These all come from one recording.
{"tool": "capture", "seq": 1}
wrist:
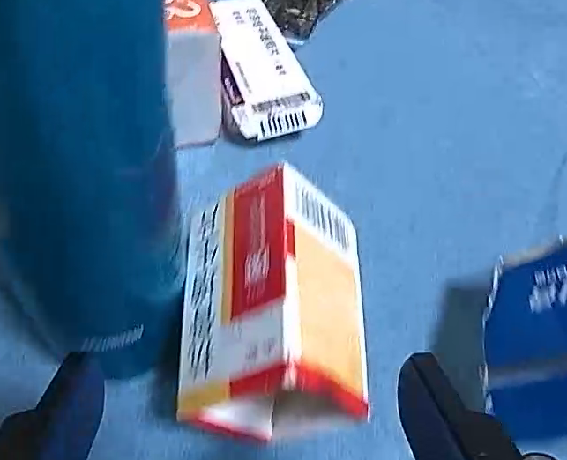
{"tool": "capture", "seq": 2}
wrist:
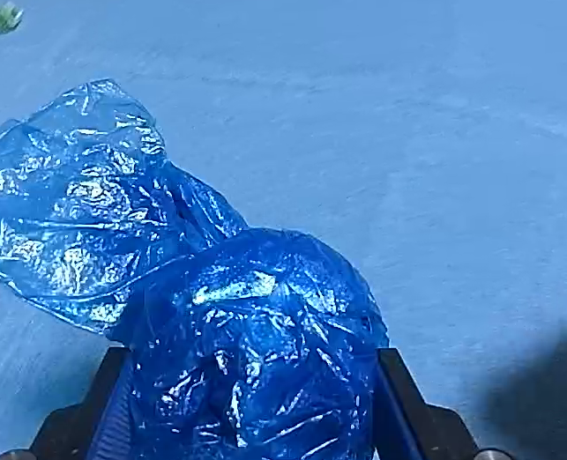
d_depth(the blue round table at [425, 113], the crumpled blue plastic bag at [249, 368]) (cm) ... 25
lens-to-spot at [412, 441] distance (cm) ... 8
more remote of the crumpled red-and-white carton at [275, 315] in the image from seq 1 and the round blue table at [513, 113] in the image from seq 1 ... round blue table
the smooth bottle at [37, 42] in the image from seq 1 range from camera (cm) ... 8
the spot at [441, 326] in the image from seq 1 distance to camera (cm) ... 23
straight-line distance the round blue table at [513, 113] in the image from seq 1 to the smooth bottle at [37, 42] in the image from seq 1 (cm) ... 31
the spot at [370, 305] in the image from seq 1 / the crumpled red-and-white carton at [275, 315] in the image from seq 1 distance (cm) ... 9
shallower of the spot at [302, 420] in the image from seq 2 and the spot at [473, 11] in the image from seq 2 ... spot at [302, 420] in the image from seq 2
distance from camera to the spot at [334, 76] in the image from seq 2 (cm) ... 38
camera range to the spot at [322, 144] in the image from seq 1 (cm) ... 28
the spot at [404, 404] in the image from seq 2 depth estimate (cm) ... 9
